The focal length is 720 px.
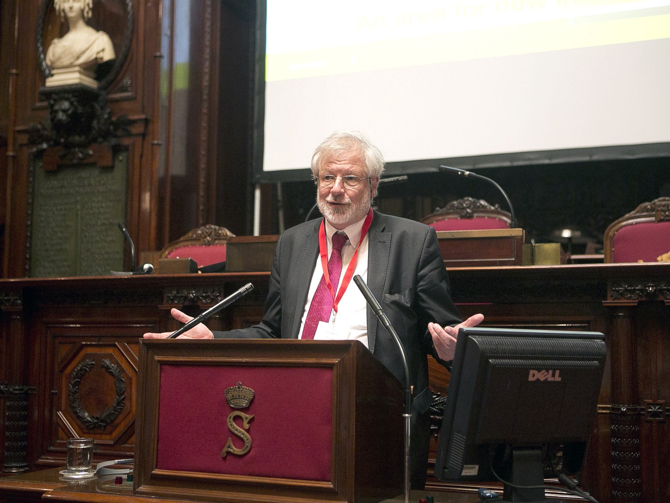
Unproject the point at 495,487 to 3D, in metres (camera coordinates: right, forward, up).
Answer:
(0.59, 2.63, -0.86)

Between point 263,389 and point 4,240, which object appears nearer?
point 263,389

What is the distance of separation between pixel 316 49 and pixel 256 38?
52 cm

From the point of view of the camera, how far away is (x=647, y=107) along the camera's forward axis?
4.40m

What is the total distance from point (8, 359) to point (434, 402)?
2.15 meters

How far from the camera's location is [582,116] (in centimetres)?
455

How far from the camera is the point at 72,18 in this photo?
531cm

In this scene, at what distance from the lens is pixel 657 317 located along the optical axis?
8.65ft

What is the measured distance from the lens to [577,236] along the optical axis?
5.02m

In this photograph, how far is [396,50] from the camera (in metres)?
4.96

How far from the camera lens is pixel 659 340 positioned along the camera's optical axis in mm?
2611

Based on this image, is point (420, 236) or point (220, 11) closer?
point (420, 236)

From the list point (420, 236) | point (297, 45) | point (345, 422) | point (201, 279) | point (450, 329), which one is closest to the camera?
point (345, 422)

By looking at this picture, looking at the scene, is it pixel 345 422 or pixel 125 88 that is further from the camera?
pixel 125 88

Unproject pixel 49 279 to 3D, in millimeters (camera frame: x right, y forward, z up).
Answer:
(-1354, 3449, -134)

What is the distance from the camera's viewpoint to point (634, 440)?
101 inches

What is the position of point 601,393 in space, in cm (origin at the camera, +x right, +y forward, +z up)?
(99, 265, -53)

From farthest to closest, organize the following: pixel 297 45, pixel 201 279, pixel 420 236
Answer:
pixel 297 45 → pixel 201 279 → pixel 420 236

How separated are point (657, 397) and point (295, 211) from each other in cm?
380

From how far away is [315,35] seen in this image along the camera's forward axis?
203 inches

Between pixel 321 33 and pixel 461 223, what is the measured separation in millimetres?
1886

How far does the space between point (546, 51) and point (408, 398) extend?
141 inches

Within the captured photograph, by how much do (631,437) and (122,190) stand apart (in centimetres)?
391
